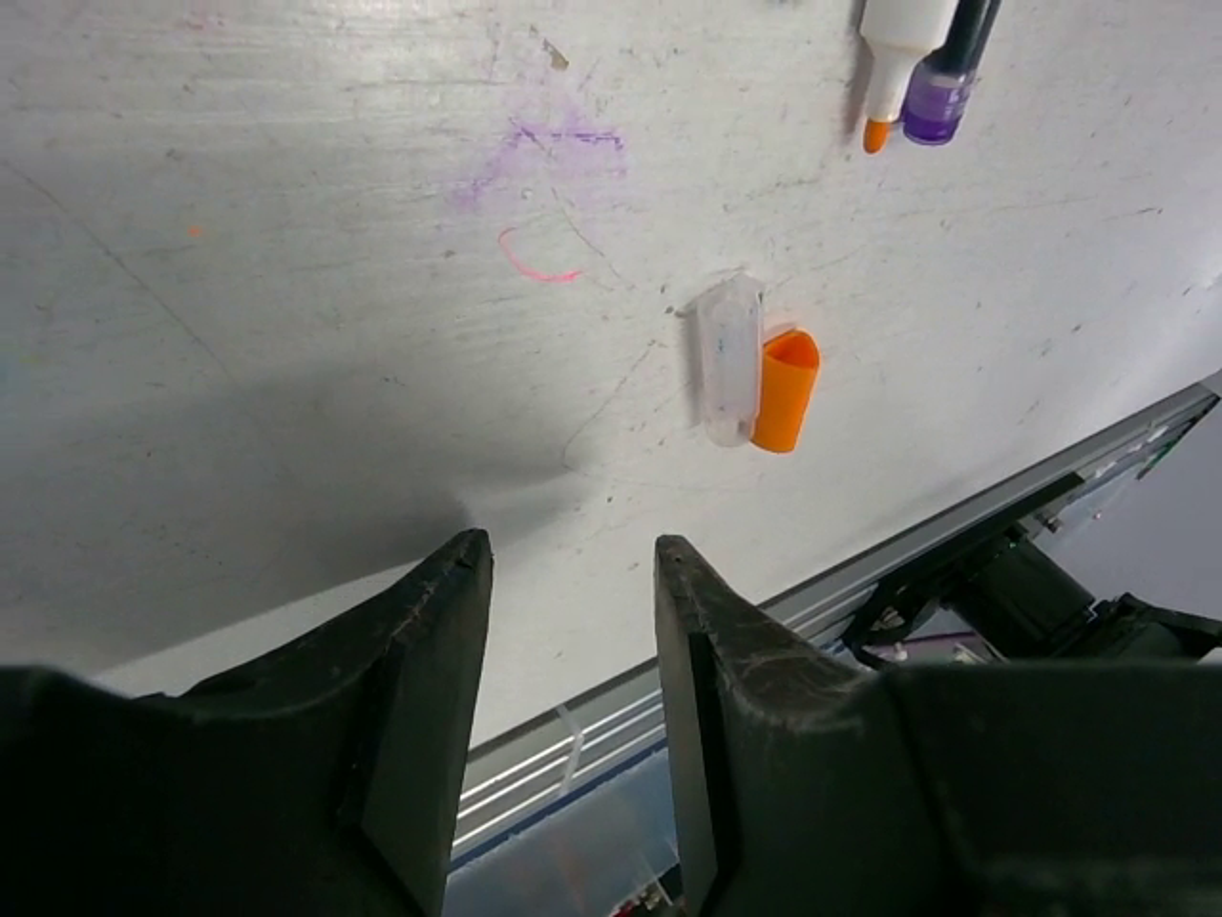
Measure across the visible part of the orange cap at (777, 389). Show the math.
True size ≈ 1.1 cm
Opposite edges: (760, 387), (809, 394)
Size in pixels = √((809 − 760)² + (394 − 387)²) = 49 px
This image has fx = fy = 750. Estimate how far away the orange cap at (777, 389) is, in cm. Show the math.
Depth = focal length × true size ÷ size in pixels = 750 × 1.1 ÷ 49 = 16.8 cm
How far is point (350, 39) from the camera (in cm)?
7.9
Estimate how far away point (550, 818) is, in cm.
34.4
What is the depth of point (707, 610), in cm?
10.1
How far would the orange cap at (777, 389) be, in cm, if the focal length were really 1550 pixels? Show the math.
Depth = focal length × true size ÷ size in pixels = 1550 × 1.1 ÷ 49 = 34.8 cm
